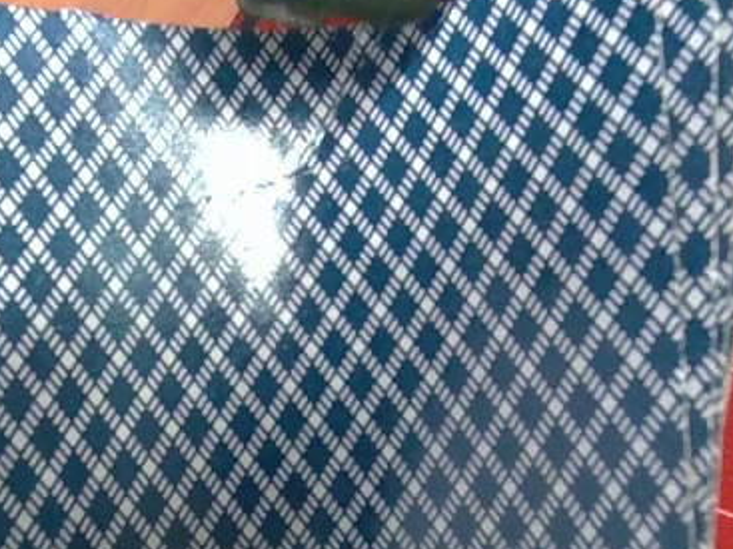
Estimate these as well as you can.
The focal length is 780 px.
Operator: what is distance of pixel x=172, y=190 to the camera
Robot: 6.1 centimetres
Operator: How far is pixel x=12, y=310 from pixel x=82, y=538?
Robot: 1.9 centimetres
Operator: Please estimate how far pixel x=172, y=190 lies from pixel x=494, y=272.
Robot: 2.6 centimetres
Operator: I need the actual distance from pixel x=22, y=24 to pixel x=108, y=306, not the on-screen one.
Robot: 2.3 centimetres
Operator: What's the camera depth reading for pixel x=22, y=24?
Robot: 6.1 centimetres
Operator: What is the distance between the camera and pixel x=108, y=306?
Robot: 6.0 centimetres
Operator: So how far away from us is pixel x=12, y=310 in this picture?
Robot: 5.8 centimetres
